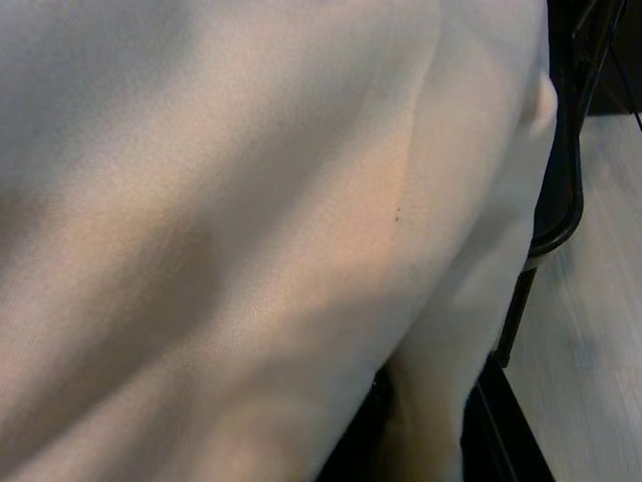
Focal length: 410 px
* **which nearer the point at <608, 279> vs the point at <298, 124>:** the point at <298, 124>
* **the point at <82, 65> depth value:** 2.9 inches
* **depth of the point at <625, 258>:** 25.8 inches
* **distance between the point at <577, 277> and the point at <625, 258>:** 3.3 inches
